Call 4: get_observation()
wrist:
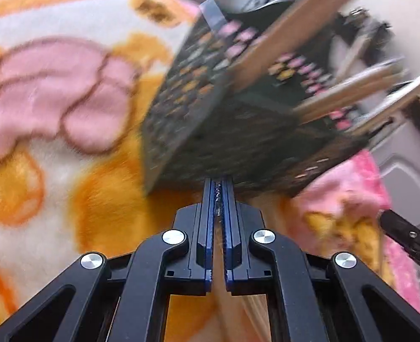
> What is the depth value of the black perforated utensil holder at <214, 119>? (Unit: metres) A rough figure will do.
0.13 m.
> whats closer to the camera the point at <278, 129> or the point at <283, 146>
The point at <278, 129>.
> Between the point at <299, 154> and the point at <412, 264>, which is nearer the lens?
The point at <299, 154>.
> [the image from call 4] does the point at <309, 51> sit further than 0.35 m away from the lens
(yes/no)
No.
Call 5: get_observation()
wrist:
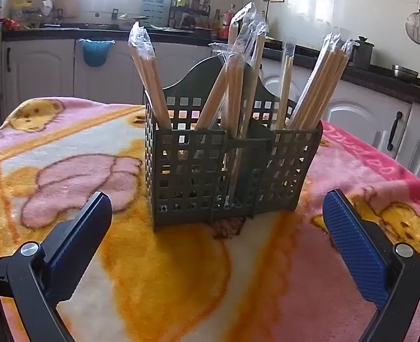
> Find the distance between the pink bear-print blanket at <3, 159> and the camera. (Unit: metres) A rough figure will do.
0.29 m.
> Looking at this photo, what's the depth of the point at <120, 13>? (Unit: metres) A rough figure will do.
1.55 m.
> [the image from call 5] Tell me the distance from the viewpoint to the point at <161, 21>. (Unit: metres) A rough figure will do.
1.70 m.
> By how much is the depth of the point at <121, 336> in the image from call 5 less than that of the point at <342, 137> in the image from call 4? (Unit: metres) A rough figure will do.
0.04 m.
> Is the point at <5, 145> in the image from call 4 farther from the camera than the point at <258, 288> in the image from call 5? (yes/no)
No.
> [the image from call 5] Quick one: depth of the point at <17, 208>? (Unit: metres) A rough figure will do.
0.22 m.
